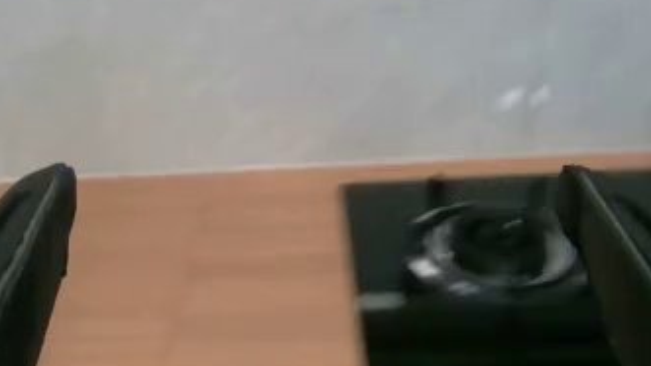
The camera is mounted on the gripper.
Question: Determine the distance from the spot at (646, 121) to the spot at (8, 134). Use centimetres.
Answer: approximately 96 centimetres

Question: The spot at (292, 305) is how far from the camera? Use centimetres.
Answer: approximately 69 centimetres

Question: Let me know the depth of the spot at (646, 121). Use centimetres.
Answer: approximately 99 centimetres

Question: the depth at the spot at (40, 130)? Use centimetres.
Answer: approximately 95 centimetres

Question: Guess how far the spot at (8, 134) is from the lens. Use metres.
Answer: approximately 0.95 metres

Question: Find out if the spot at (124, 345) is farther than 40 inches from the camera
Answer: no

